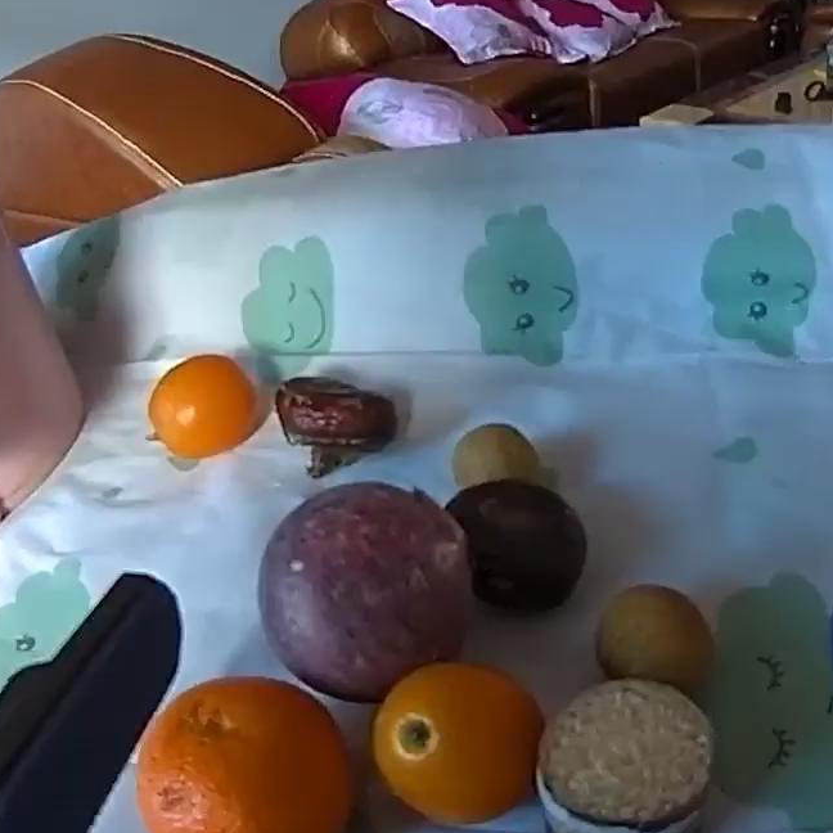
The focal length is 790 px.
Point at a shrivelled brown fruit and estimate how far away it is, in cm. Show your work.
Pixel: (337, 413)
Edges: (286, 436), (382, 393)
Span in pixels = sqrt((382 - 286)^2 + (436 - 393)^2) = 105 px
Physical span ≈ 3.5 cm
Depth = focal length * physical span / span in pixels = 790 * 3.5 / 105 = 26.3 cm
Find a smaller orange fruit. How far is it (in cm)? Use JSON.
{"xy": [455, 739], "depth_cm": 13.4}
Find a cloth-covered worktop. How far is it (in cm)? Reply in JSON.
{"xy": [654, 301], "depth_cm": 30.0}
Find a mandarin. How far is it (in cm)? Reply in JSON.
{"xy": [202, 405], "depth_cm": 26.1}
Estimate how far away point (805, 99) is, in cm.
172.4
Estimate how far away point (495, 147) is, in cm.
33.5
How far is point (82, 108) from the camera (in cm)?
104.8
